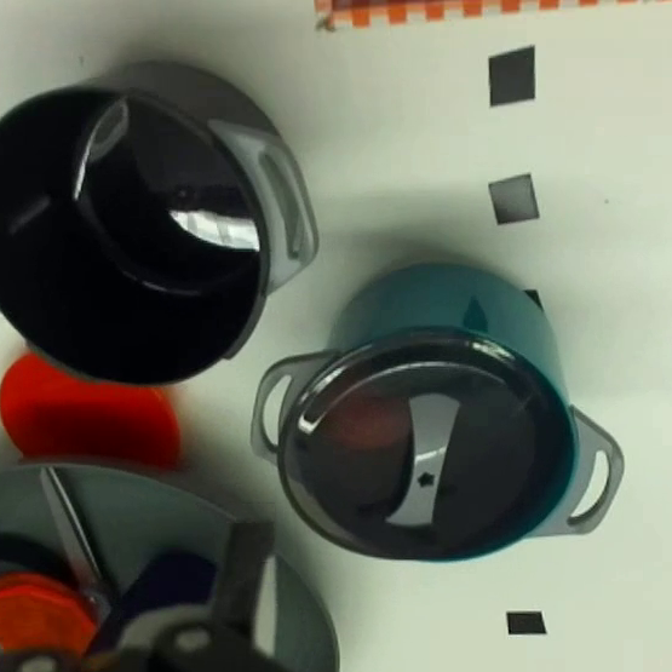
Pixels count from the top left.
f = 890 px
To grasp the pot lid near 363,465, what opening width is needed? Measure in mm.

117 mm

Checking: how far is the pot lid near 363,465 from my camera right now? Measure in mm.

355 mm

How far from the camera would you say the black saucepan near 121,236 is? Measure in mm.

395 mm

Checking: how far is the blue two-handled pot near 448,304 from my camera right now? Measure in mm.

342 mm

